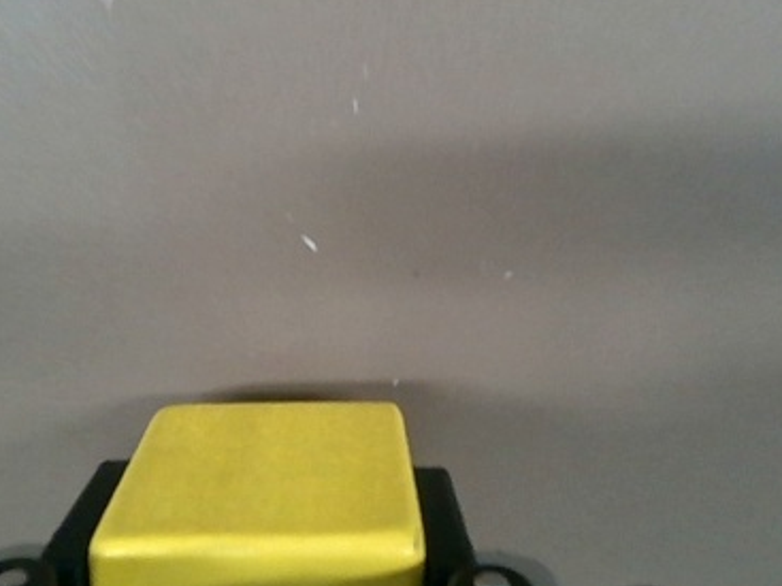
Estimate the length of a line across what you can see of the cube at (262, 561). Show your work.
Actual span: about 4.9 cm
Opposite edges: (92, 561), (422, 561)
Span in the image = 422 - 92 = 330 px
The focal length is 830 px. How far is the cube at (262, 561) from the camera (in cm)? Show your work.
Distance = focal length * actual span / span in the image = 830 * 4.9 / 330 = 12.3 cm
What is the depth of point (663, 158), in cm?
17.4
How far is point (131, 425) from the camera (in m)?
0.189
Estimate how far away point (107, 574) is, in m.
0.121
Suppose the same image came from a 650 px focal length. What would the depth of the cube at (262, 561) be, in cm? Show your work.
Distance = focal length * actual span / span in the image = 650 * 4.9 / 330 = 9.7 cm
